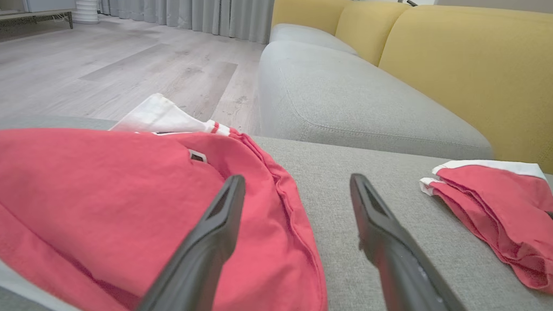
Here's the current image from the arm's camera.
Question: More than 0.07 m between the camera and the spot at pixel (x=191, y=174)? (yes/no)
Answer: yes

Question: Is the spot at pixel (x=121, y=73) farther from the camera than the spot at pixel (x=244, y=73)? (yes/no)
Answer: no

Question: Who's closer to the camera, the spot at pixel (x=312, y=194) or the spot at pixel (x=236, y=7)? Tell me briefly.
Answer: The spot at pixel (x=312, y=194) is closest.

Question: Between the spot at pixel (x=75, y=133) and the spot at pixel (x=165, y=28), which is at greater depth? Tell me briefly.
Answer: The spot at pixel (x=165, y=28) lies farther out.

